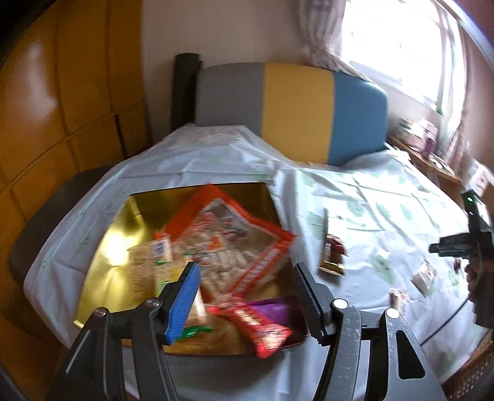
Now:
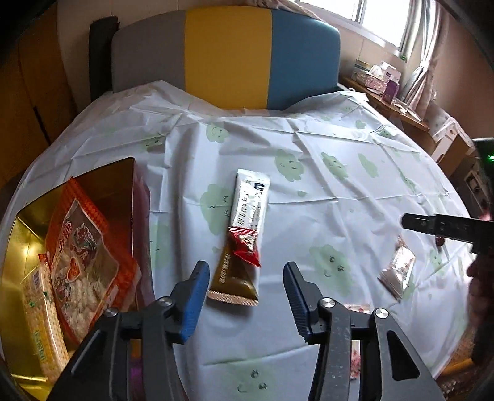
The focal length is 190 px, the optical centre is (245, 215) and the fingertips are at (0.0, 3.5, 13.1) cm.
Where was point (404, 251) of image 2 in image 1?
[427, 265]
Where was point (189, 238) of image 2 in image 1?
[303, 238]
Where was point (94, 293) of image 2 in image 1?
[246, 257]
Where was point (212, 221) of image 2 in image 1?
[314, 232]
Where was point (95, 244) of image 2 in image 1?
[244, 229]
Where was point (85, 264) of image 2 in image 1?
[232, 241]
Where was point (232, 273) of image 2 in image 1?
[332, 258]
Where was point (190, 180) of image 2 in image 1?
[298, 206]
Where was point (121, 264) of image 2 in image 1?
[280, 238]
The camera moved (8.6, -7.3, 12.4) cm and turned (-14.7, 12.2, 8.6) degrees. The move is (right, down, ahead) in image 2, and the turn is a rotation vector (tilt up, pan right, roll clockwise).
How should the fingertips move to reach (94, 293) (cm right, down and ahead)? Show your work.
Match in image 1: (246, 257)
Lens distortion: too large to triangulate
Depth ~ 11.7 cm
Right of the camera ~ -13.3 cm
Down from the camera ~ 6.9 cm
From the fingertips = (right, down, depth) - fingertips = (-13.3, 6.9, 11.7) - (0.0, 3.5, 13.1) = (-13.3, 3.4, -1.4) cm
Between the fingers? no
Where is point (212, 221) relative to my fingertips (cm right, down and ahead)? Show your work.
Match in image 1: (314, 232)
Lens distortion: too large to triangulate
Depth ~ 20.9 cm
Right of the camera = (x - centre x) * depth / focal length = (212 - 245) * 20.9 / 190 = -3.6 cm
Down from the camera = (y - centre y) * depth / focal length = (221 - 215) * 20.9 / 190 = 0.7 cm
From the fingertips = (right, down, depth) - fingertips = (-3.6, 0.7, 20.9) - (0.0, 3.5, 13.1) = (-3.6, -2.8, 7.8) cm
Between the fingers? no
